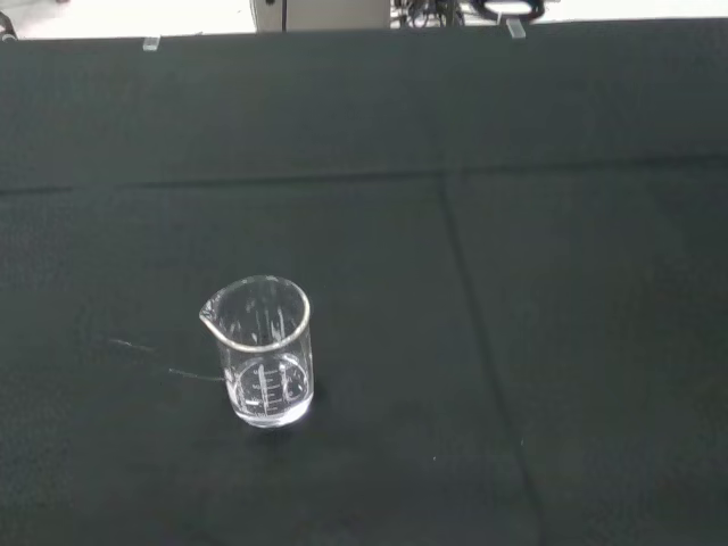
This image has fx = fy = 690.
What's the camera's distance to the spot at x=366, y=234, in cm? 66.9 cm
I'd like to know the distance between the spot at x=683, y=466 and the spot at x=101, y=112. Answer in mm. 701 mm
